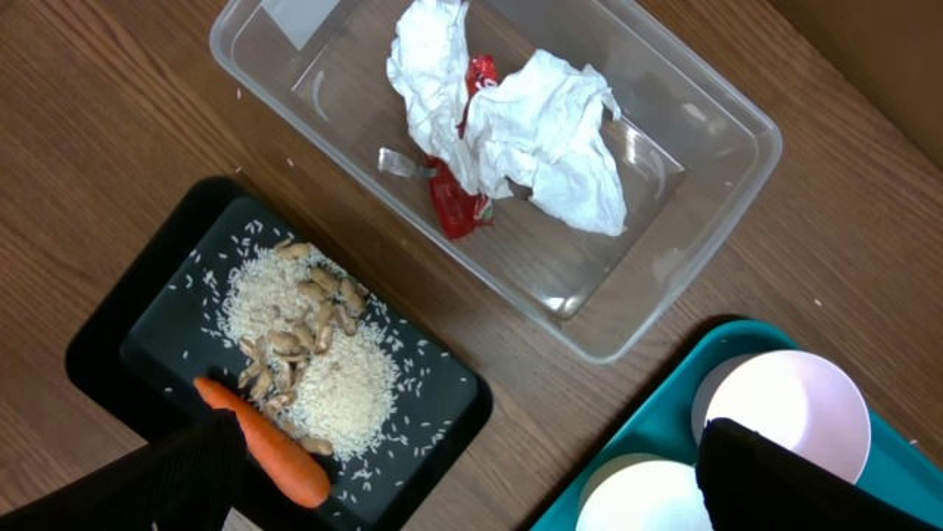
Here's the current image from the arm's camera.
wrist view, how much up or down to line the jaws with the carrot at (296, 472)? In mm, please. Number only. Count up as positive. -225
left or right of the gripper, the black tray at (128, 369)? left
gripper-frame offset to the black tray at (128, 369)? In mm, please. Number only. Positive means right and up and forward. -271, -165, 228
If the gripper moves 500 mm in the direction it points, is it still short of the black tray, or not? Nope
